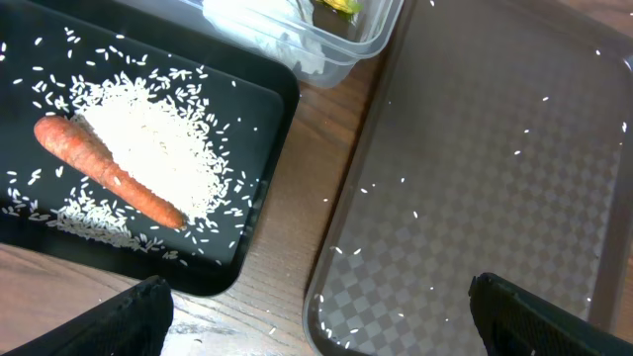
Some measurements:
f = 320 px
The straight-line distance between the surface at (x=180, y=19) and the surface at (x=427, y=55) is 233 mm.
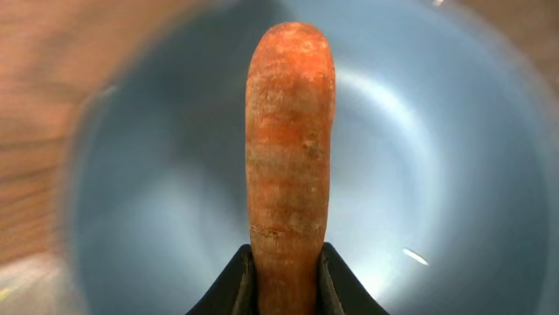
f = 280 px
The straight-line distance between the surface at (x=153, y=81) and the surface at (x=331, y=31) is 87 mm.
